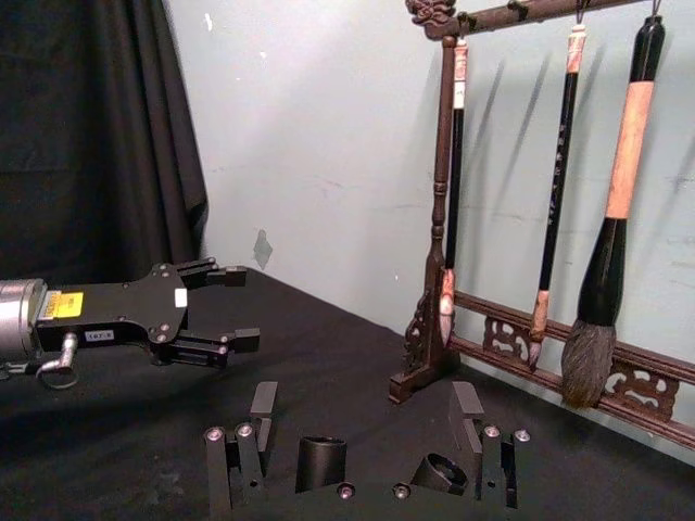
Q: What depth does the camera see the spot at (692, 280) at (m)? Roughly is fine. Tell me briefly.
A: It's 0.31 m away.
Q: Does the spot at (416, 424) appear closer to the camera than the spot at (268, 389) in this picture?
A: No.
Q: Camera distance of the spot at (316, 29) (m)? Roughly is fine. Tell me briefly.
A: It's roughly 0.56 m from the lens.
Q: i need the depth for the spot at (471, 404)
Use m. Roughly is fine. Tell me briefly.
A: 0.15 m, roughly.
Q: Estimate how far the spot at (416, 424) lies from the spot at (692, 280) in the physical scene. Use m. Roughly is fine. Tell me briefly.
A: I'd say 0.24 m.
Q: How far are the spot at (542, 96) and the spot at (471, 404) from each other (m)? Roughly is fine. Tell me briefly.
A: Best guess: 0.31 m.
